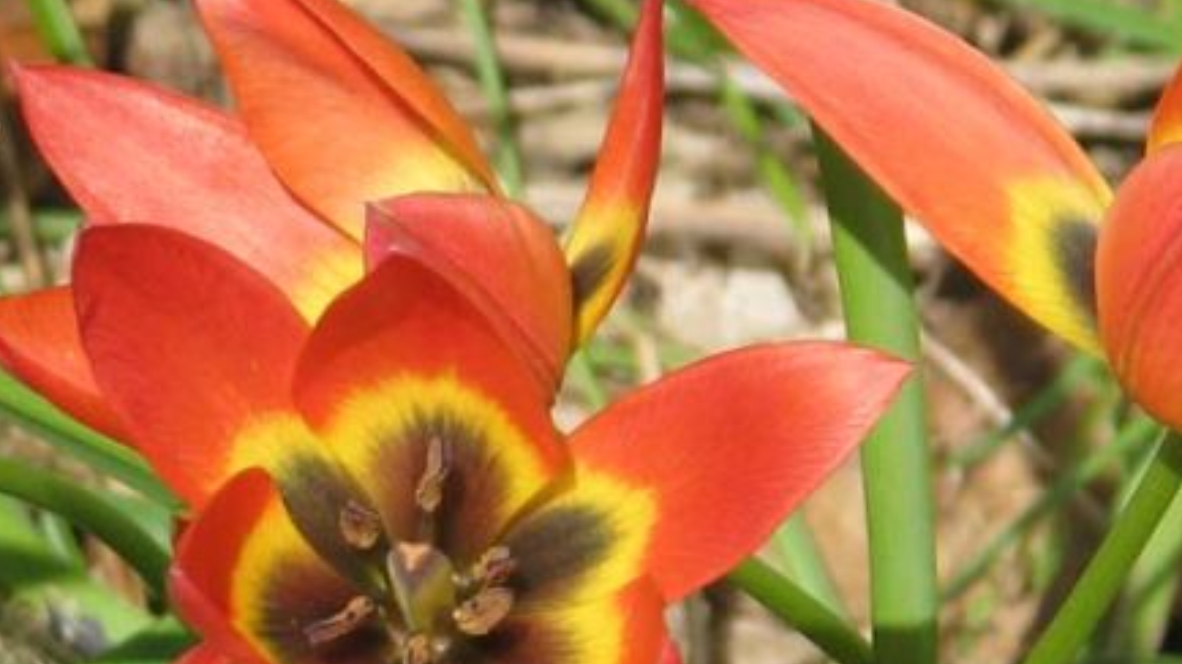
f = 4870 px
Q: Judging from the image, how far is the tulip flower at 431,545 from the point at 505,349 in cm?
A: 2.9 cm
Q: What's the depth of the tulip flower at 431,545 in this frame in cm?
A: 45.7 cm
Q: For this image, determine the depth of the point at 616,540. Give it in cm.
A: 44.9 cm
Q: the depth at the point at 524,444 in cm?
A: 44.3 cm
Q: Give me the range from the camera to the point at 505,349. Give it in cm.
A: 43.4 cm
Q: How far away does the point at 306,349 sit from the point where this was shot in cm?
A: 43.7 cm
Q: What's the spatial distance between the point at 616,540 and the point at 306,349 in cm?
A: 3.5 cm
